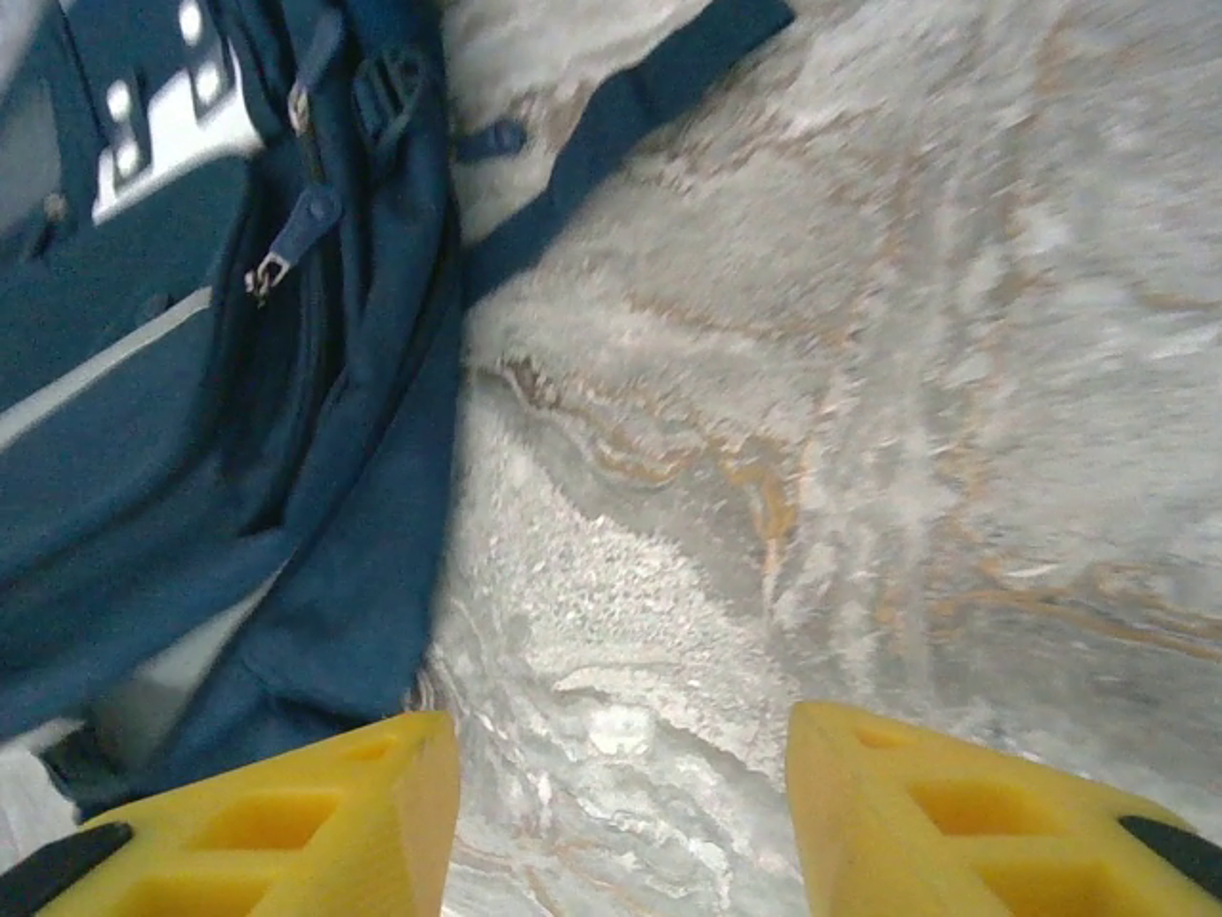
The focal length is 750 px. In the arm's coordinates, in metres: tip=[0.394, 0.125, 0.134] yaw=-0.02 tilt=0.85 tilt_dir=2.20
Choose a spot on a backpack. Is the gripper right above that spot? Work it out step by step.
Backpack: pixel (210, 346)
Going straight down, the gripper lands at: (883, 667)
Gap right in the picture ≈ -0.190 m
Gap up in the picture ≈ 0.102 m
Picture right, in the arm's axes = (cos(yaw), sin(yaw)) = (cos(-0.02), sin(-0.02)) = (1.000, -0.020)
Picture up, in the arm's axes = (-sin(yaw), cos(yaw)) = (0.020, 1.000)
Move = gap right × picture right + gap up × picture up = -0.190 × (1.000, -0.020) + 0.102 × (0.020, 1.000) = (-0.188, 0.106) m
Target = tip + move = (0.394, 0.125) + (-0.188, 0.106) = (0.206, 0.231) m
Length of the move = √((-0.188)² + 0.106²) = 0.216 m
Lined up (within 0.02 m)? 0.216 ≥ 0.02, so no
